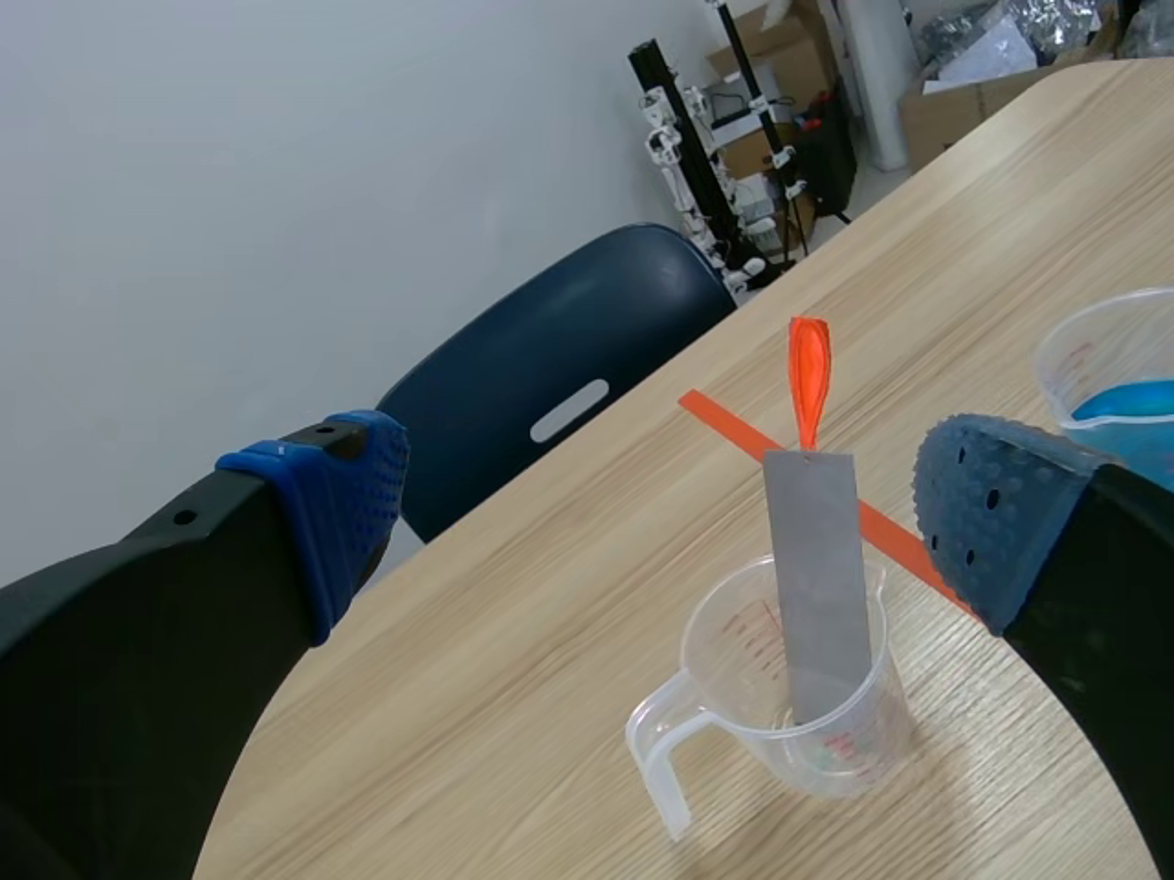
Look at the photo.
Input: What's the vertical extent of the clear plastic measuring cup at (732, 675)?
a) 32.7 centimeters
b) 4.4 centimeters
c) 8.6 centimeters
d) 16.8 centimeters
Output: c) 8.6 centimeters
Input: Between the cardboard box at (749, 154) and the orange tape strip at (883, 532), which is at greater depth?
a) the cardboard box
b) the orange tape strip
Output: a) the cardboard box
